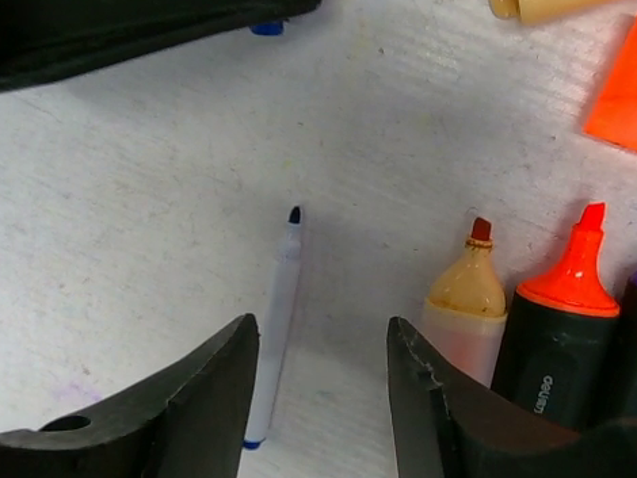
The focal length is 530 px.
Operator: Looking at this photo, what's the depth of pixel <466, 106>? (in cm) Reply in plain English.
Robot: Pixel <466, 106> lies at roughly 14.6 centimeters from the camera.
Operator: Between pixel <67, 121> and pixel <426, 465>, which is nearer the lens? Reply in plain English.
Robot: The nearer to the camera, of pixel <426, 465> and pixel <67, 121>, is pixel <426, 465>.
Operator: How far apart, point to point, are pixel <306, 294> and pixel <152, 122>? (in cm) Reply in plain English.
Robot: Between pixel <306, 294> and pixel <152, 122>, the distance is 7.4 centimeters.
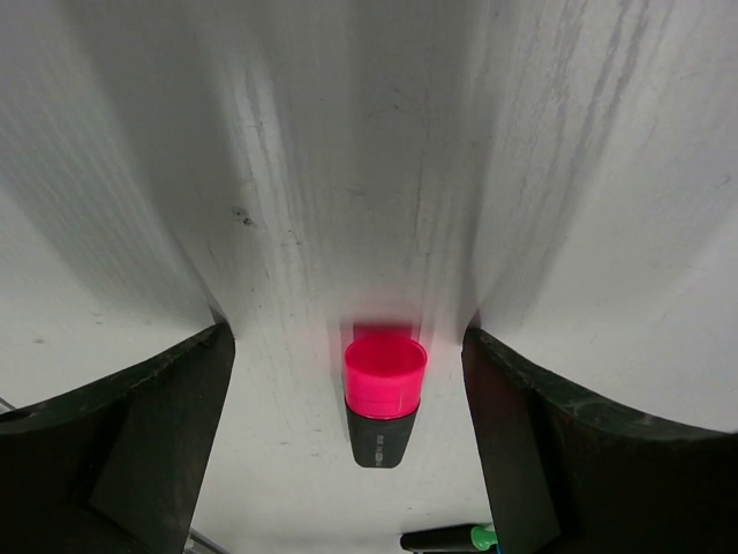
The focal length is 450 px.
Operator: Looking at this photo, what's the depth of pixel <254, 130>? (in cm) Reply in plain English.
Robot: Pixel <254, 130> lies at roughly 9.2 centimeters from the camera.
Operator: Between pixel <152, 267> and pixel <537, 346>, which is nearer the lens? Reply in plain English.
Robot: The nearer to the camera, of pixel <537, 346> and pixel <152, 267>, is pixel <152, 267>.
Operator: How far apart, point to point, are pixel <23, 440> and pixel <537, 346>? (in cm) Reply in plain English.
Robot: Between pixel <23, 440> and pixel <537, 346>, the distance is 13.9 centimeters.
